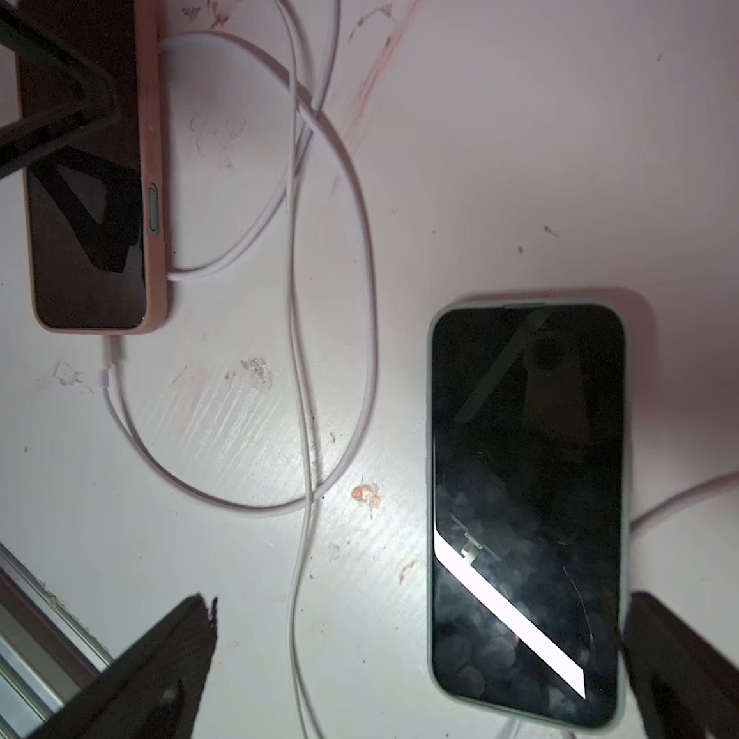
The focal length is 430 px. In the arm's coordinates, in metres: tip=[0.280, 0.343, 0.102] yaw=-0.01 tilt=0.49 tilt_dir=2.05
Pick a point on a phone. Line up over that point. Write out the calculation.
Phone: pixel (527, 395)
Where the gripper would land: (459, 507)
Error right in the image ≈ 0.025 m
Error up in the image ≈ 0.042 m
Image right, in the arm's axes = (cos(yaw), sin(yaw)) = (cos(-0.01), sin(-0.01)) = (1.000, -0.010)
Image up, in the arm's axes = (-sin(yaw), cos(yaw)) = (0.010, 1.000)
Move = error right × image right + error up × image up = 0.025 × (1.000, -0.010) + 0.042 × (0.010, 1.000) = (0.025, 0.042) m
Goal = tip + move = (0.280, 0.343) + (0.025, 0.042) = (0.305, 0.385) m
Distance to move = √(0.025² + 0.042²) = 0.049 m
Lined up before the move (within 0.02 m)? 0.049 ≥ 0.02, so no
